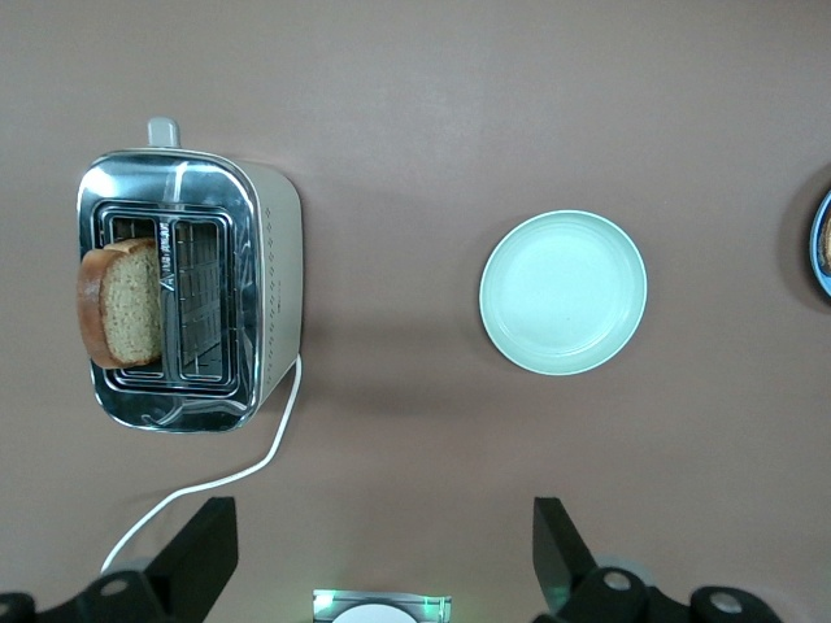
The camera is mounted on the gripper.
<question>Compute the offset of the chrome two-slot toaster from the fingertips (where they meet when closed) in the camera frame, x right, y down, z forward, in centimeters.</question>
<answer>(-15.4, -14.5, 25.1)</answer>
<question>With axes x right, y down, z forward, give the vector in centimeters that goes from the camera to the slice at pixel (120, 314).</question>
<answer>(-24.3, -0.2, 40.6)</answer>
